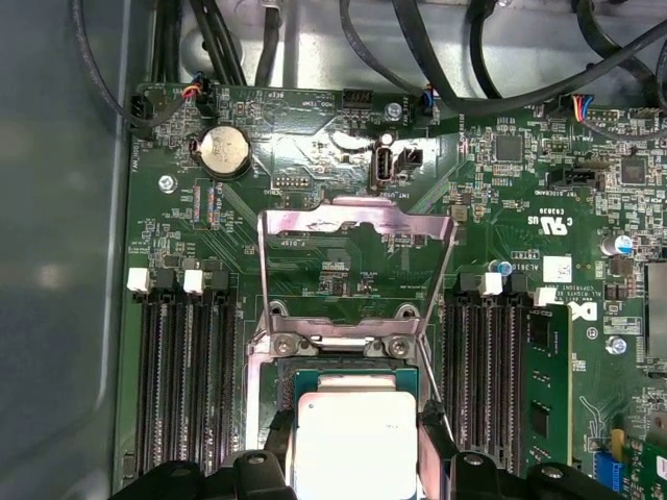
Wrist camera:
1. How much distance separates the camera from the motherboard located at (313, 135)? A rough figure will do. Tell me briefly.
I'd estimate 18 centimetres.
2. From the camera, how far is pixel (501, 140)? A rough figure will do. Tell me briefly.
Somewhere near 18 centimetres.
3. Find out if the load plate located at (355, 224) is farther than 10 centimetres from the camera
yes
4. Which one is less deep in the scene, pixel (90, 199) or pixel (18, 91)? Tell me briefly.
Pixel (18, 91) is in front.
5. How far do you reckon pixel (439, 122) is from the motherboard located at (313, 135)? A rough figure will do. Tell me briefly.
It comes to 6 centimetres.
